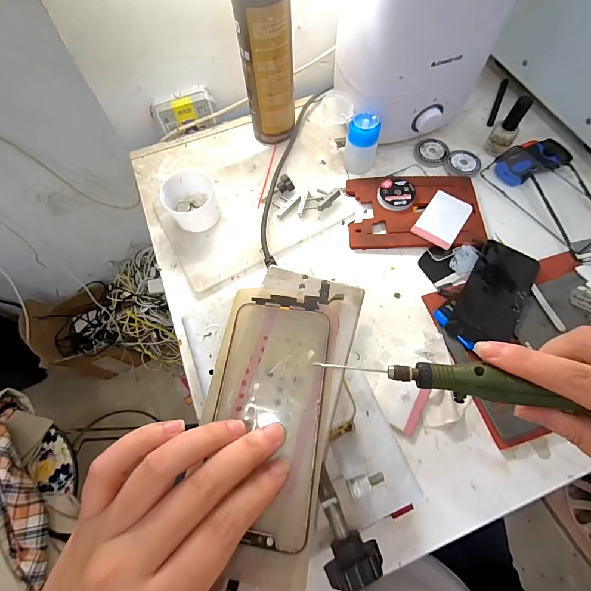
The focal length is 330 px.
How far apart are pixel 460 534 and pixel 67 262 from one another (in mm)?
1057

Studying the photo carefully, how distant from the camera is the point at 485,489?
32.7 cm

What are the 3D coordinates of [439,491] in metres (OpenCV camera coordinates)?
(0.137, 0.186, 0.330)

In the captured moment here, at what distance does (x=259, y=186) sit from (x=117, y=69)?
24.4 cm

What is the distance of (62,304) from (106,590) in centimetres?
110.5

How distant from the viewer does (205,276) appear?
1.339 feet

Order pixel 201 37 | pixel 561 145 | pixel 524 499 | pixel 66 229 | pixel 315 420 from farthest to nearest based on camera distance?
pixel 66 229
pixel 561 145
pixel 201 37
pixel 524 499
pixel 315 420

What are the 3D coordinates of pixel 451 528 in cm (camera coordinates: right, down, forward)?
(14.2, 21.2, 31.8)

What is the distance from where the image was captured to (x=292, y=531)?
0.19 meters

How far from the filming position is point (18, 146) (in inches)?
23.50

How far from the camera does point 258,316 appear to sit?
0.24 m

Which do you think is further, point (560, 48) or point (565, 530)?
point (565, 530)

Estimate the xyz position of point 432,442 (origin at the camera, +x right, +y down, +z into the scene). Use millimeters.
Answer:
(137, 147, 345)

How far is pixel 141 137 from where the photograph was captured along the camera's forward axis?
515 mm

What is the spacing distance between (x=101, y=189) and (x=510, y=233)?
2.657 ft

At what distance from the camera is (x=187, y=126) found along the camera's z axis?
0.50 m

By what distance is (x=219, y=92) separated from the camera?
1.636ft

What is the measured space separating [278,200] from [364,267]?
0.15 metres

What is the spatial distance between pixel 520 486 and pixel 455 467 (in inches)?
2.28

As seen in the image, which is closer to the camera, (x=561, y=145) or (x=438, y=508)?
(x=438, y=508)

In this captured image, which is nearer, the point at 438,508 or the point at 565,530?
the point at 438,508

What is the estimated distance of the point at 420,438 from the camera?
0.35 m

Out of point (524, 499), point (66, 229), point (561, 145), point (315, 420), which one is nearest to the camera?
point (315, 420)
